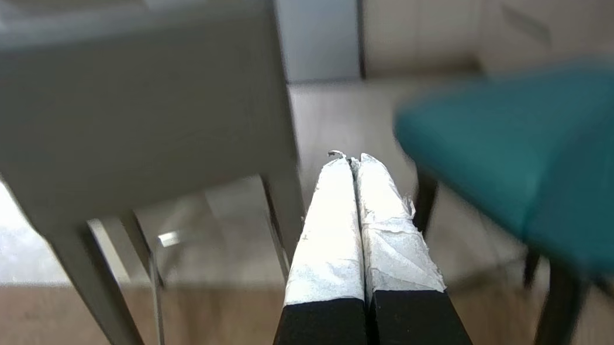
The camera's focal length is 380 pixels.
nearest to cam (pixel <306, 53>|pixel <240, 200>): Pixel <240, 200>
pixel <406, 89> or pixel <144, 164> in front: Pixel <144, 164>
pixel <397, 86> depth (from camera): 2.43 metres
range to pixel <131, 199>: 0.54 metres
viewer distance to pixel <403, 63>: 2.52 metres
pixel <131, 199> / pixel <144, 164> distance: 0.06 metres
